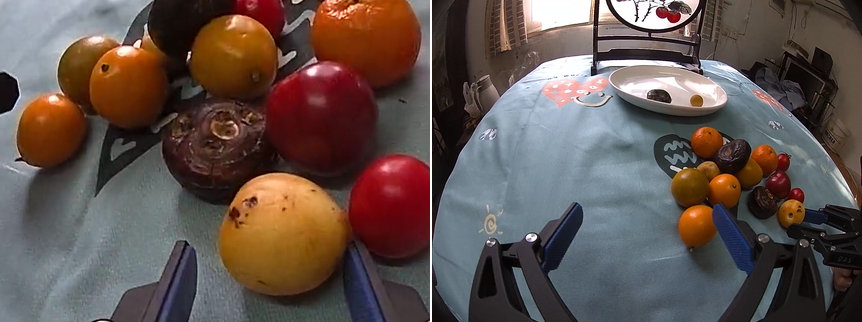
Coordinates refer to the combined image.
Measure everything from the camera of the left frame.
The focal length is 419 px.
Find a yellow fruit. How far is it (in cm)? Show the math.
Position in the image: (282, 233)
Edge pixels: (228, 209), (338, 264)
Apparent size = sqrt((338 - 228)^2 + (264 - 209)^2) = 123 px
True size ≈ 3.4 cm
Depth = focal length * true size / apparent size = 419 * 3.4 / 123 = 11.6 cm
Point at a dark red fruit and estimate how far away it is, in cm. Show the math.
Position in the image: (320, 117)
Edge pixels: (265, 112), (376, 124)
Apparent size = sqrt((376 - 265)^2 + (124 - 112)^2) = 112 px
True size ≈ 3.8 cm
Depth = focal length * true size / apparent size = 419 * 3.8 / 112 = 14.2 cm
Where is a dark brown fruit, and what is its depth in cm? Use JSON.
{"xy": [220, 150], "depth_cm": 14.7}
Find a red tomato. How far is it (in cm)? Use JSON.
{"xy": [396, 205], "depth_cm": 10.9}
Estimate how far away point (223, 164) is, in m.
0.144
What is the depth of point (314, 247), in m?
0.108
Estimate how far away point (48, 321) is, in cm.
14.0
